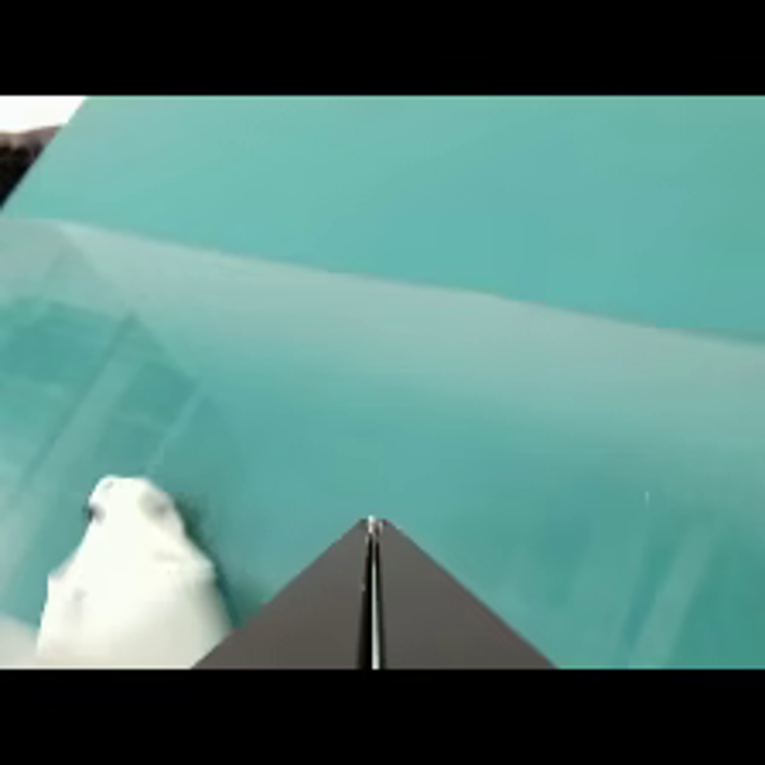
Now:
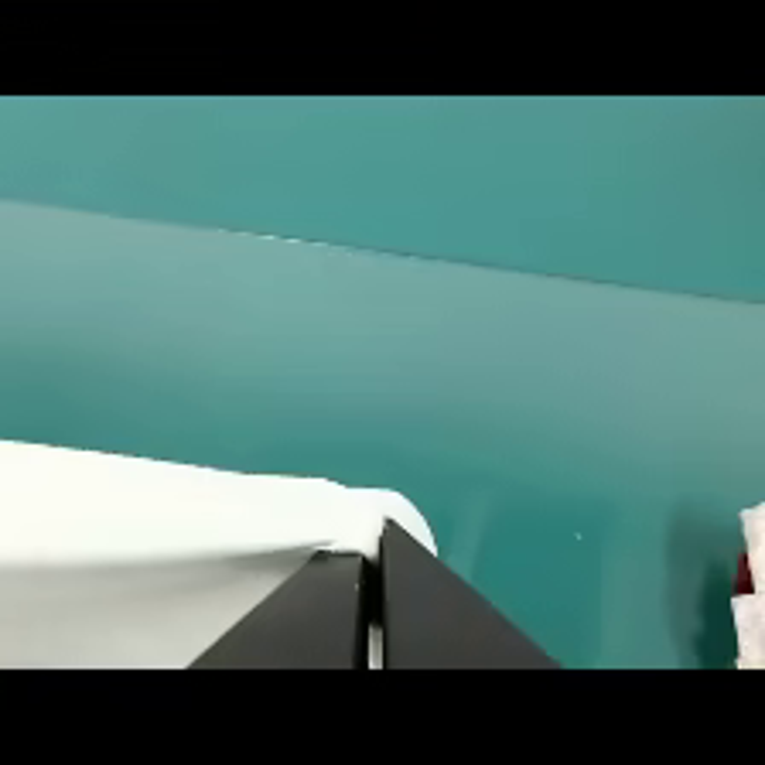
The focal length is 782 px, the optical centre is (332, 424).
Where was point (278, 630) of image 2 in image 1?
on the gripper
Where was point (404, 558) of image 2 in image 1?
on the gripper
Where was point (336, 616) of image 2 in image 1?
on the gripper
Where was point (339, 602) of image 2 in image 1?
on the gripper
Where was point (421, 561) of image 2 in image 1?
on the gripper
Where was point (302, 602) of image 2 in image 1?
on the gripper
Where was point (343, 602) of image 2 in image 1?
on the gripper
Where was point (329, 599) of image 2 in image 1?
on the gripper
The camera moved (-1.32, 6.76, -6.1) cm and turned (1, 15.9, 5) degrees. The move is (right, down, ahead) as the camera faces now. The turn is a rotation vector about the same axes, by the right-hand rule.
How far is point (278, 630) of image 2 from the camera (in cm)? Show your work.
Match in image 1: it moves with the camera, so can't triangulate
Depth by eye ~ 11.5 cm
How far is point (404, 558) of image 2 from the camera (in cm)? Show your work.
Match in image 1: it moves with the camera, so can't triangulate
Depth by eye ~ 14.4 cm
